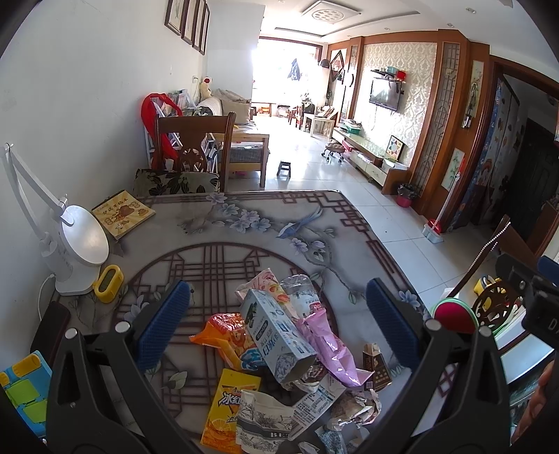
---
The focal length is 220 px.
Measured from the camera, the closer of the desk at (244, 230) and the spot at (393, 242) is the desk at (244, 230).
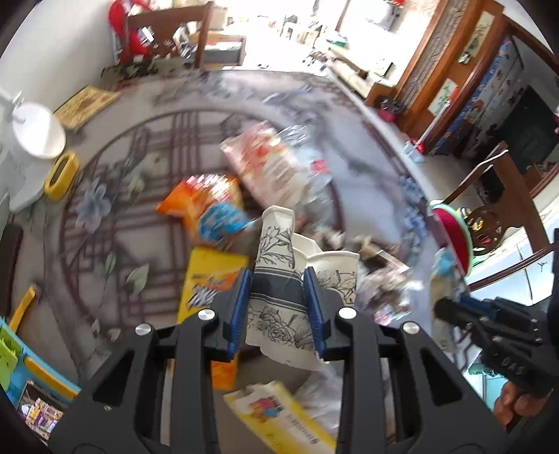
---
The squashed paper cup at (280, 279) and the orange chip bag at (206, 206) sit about 12.0 cm from each other.
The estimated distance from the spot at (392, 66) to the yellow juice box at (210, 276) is 317.5 cm.
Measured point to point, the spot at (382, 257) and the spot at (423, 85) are 253.1 cm apart.
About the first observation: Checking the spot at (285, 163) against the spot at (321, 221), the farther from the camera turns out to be the spot at (285, 163).
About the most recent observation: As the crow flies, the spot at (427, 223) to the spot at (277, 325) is 37.8 cm.
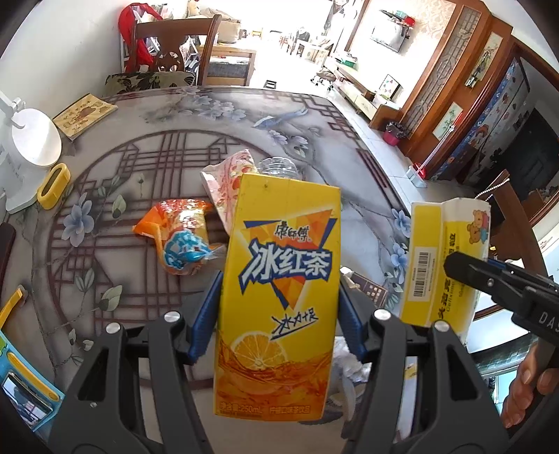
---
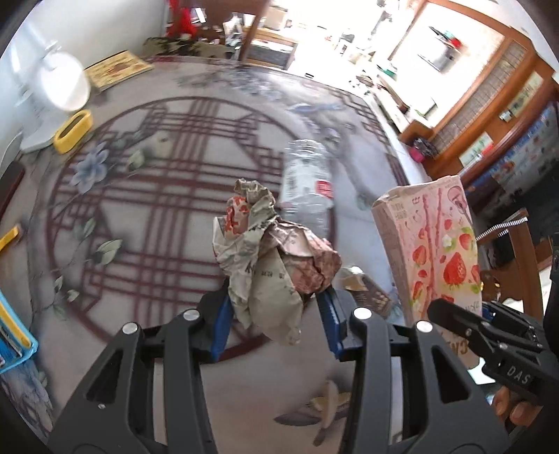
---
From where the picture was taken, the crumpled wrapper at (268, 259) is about 8.7 cm away.
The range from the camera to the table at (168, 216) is 23.0 cm.
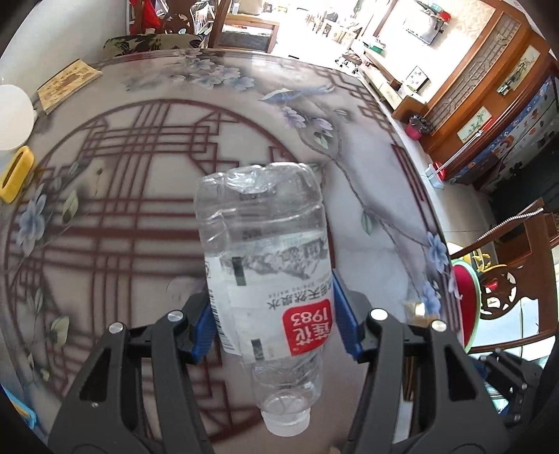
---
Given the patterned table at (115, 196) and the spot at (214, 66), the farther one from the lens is the spot at (214, 66).
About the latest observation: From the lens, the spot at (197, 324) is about 7.4 cm away.
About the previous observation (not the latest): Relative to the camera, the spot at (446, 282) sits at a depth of 11.3 cm.
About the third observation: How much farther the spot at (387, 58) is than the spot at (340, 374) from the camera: 194.9 cm.
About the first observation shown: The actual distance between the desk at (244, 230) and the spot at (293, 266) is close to 16.3 cm.
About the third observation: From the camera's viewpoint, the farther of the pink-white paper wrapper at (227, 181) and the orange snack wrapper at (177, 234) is the pink-white paper wrapper.
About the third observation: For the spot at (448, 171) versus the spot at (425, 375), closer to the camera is the spot at (425, 375).
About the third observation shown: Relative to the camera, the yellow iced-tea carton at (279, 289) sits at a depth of 9.3 cm.
